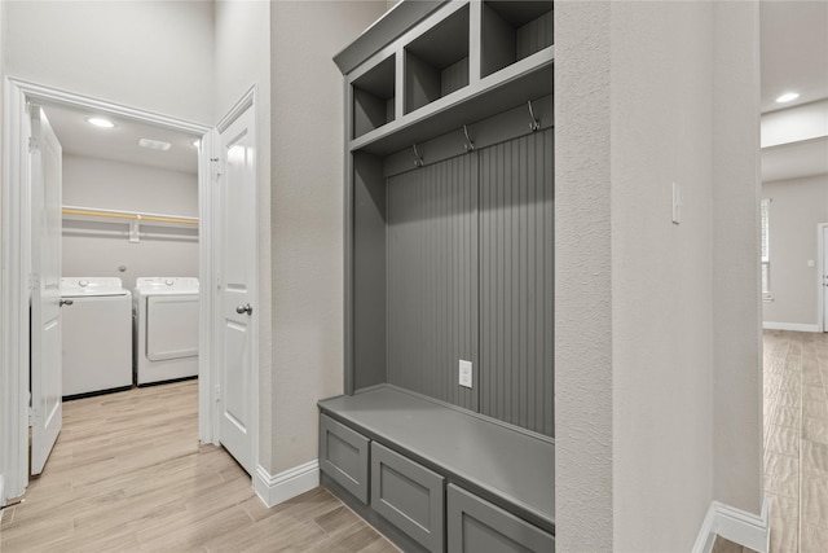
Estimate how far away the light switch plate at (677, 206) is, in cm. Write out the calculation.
Opposite edges: (676, 183), (676, 224)
True span ≈ 11.9 cm
Span in the image = 224 − 183 = 41 px
Focal length ≈ 380 px
Distance = focal length × true span ÷ span in the image = 380 × 11.9 ÷ 41 = 110.3 cm
